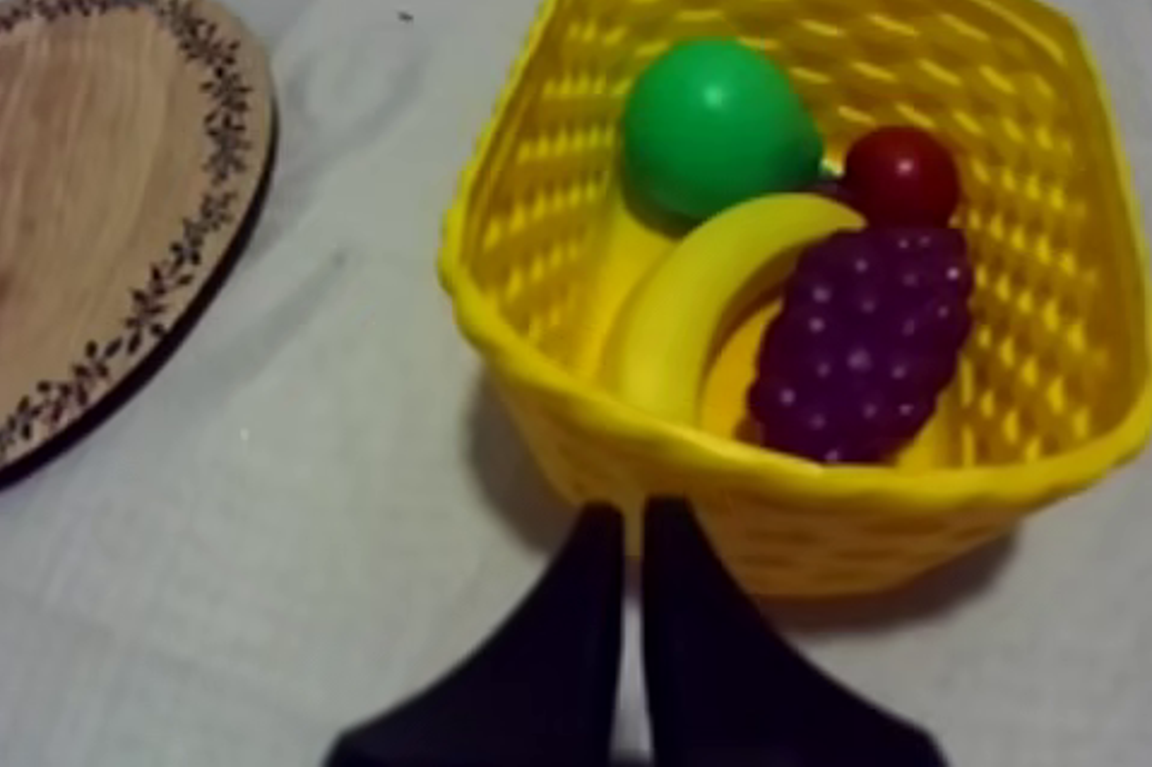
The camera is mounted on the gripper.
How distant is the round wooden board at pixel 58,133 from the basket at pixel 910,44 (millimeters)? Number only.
374
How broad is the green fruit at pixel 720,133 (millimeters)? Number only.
67
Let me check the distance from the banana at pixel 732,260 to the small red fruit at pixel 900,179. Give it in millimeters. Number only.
77
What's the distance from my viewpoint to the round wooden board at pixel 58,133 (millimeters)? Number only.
356
